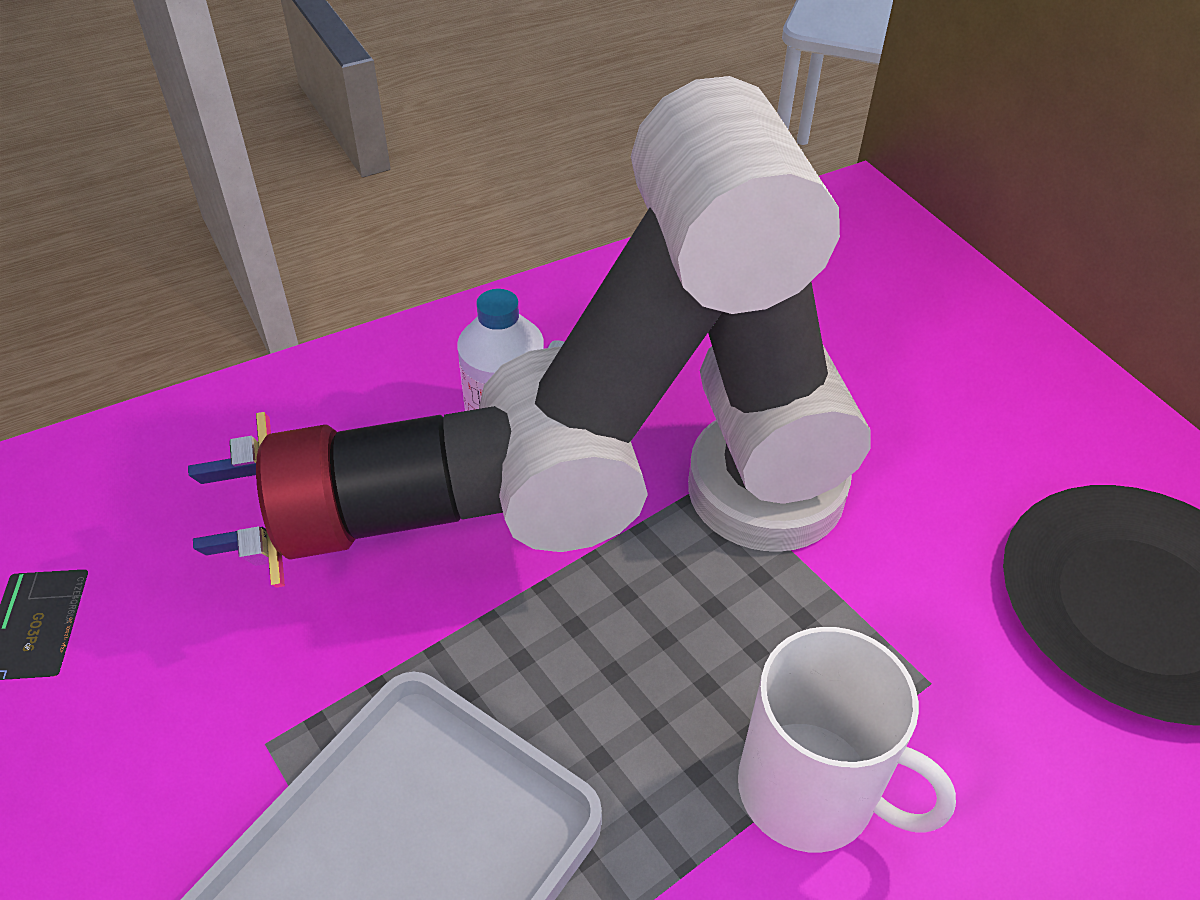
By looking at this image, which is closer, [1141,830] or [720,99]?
[720,99]

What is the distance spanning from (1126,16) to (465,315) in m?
0.572

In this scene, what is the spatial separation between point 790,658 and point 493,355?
30.8cm

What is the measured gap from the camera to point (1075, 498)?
31.40 inches

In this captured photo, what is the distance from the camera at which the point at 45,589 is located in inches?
29.46

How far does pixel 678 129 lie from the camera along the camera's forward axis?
0.578m

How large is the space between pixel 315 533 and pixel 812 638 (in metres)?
0.305

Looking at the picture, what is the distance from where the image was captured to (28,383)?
200.8cm

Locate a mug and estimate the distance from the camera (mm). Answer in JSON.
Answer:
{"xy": [837, 720], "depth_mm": 666}

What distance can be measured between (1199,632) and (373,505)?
565mm

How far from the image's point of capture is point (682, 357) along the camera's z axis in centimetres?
62.8

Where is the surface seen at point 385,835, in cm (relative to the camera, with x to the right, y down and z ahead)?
(-12.7, 22.9, 63.2)

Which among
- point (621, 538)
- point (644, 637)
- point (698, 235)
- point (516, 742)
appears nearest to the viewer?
point (698, 235)

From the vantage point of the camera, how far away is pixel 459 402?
0.876 metres

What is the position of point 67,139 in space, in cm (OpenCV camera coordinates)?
(-128.0, -74.6, 255.9)

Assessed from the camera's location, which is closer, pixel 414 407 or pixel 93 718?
pixel 93 718

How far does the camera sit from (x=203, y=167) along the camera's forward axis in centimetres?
190.3

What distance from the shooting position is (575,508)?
0.663m
